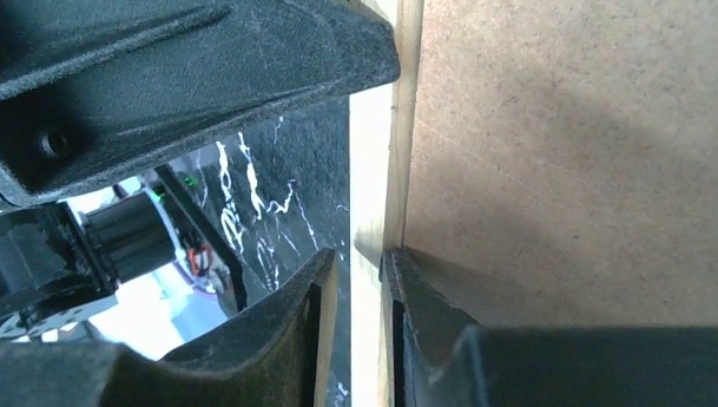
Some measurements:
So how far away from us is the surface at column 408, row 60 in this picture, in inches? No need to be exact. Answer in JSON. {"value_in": 4}
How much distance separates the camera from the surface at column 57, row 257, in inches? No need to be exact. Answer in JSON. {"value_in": 14}
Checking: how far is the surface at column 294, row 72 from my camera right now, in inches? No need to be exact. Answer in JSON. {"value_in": 4}
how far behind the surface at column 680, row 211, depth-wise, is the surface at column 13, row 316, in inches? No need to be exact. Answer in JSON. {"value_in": 10}
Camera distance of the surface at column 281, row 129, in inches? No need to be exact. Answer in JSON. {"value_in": 7}
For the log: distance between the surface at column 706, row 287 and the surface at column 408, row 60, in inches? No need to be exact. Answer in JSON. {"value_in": 3}
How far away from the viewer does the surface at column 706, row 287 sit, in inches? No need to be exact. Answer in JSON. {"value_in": 3}
